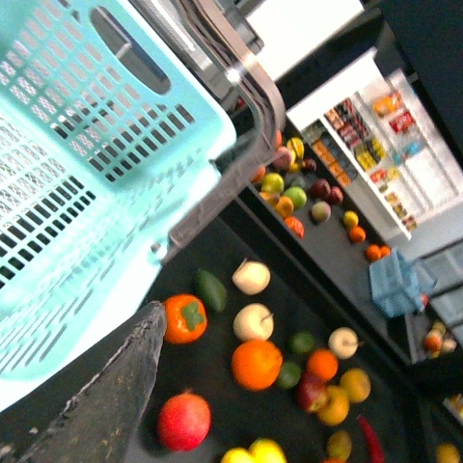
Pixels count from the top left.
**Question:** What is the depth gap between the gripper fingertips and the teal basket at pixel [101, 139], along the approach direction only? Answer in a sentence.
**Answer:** Ignoring sideways offset, the teal basket at pixel [101, 139] is ahead of the fingertips along the gripper's axis by 15.1 in.

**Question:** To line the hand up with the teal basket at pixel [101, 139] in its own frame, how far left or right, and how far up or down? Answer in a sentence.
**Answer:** The sideways and vertical offset from the gripper's axis to the teal basket at pixel [101, 139] is 8.9 in left and 2.4 in down.

